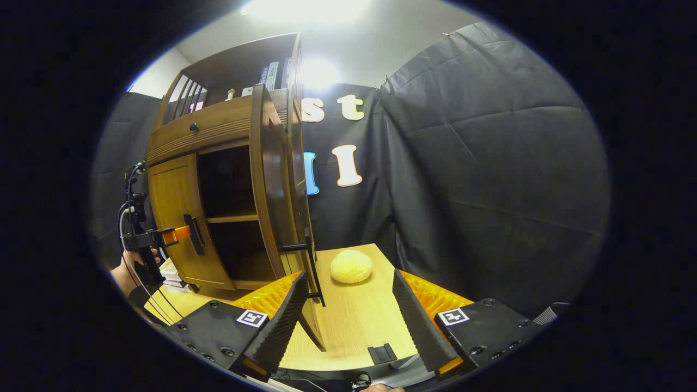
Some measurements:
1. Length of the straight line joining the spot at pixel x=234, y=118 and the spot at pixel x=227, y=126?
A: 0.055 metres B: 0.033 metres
B: 0.033 metres
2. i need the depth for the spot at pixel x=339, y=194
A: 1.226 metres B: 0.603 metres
A: 1.226 metres
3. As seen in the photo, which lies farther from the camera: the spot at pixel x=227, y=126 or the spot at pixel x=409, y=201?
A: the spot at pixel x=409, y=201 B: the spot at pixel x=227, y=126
A: the spot at pixel x=409, y=201
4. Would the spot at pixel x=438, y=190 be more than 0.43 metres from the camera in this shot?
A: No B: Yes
B: Yes
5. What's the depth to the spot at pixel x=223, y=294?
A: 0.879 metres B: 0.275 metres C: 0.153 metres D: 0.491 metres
D: 0.491 metres
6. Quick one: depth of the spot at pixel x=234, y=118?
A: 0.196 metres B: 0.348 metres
B: 0.348 metres
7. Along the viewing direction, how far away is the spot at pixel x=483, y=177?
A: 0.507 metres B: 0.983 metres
A: 0.507 metres
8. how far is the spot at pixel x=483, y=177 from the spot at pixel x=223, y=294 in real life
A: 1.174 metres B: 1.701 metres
A: 1.174 metres
